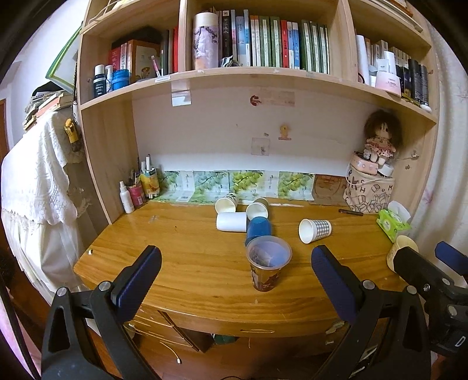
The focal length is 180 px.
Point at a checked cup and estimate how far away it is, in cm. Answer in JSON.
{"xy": [314, 231], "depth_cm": 46.3}
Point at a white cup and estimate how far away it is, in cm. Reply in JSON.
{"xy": [232, 221], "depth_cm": 53.6}
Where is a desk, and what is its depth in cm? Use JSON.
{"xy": [181, 257], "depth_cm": 46.6}
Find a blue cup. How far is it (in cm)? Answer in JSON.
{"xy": [258, 229], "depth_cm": 48.7}
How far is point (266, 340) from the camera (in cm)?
77.2
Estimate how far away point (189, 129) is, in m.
0.682
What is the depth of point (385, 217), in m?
0.487
